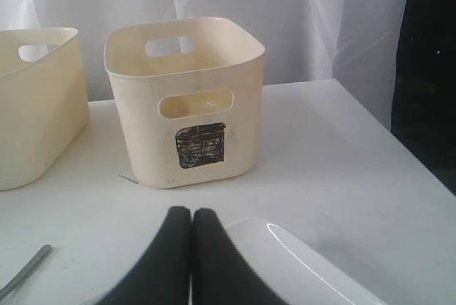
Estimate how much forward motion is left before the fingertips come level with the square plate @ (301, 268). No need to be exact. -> 19 centimeters.
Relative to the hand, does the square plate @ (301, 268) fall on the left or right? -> Right!
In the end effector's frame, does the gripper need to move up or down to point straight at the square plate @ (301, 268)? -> Down.
